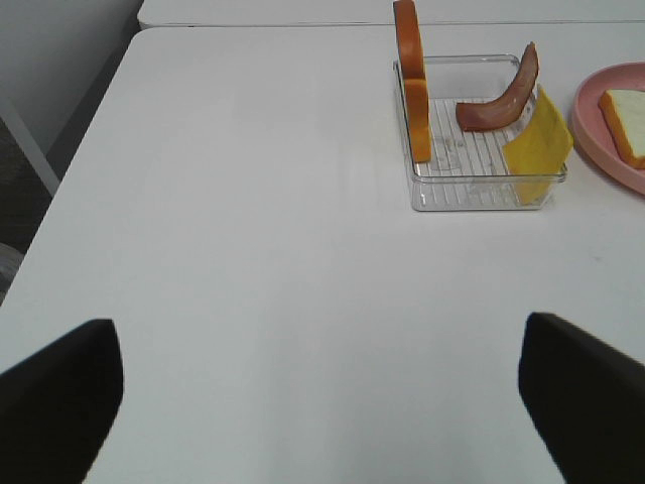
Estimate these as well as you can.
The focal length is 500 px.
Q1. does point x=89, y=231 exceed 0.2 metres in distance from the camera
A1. Yes

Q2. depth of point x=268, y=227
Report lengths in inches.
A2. 18.2 inches

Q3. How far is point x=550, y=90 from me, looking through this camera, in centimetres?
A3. 58.8 centimetres

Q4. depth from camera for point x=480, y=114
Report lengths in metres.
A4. 0.541 metres

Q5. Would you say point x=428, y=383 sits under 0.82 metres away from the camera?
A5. Yes

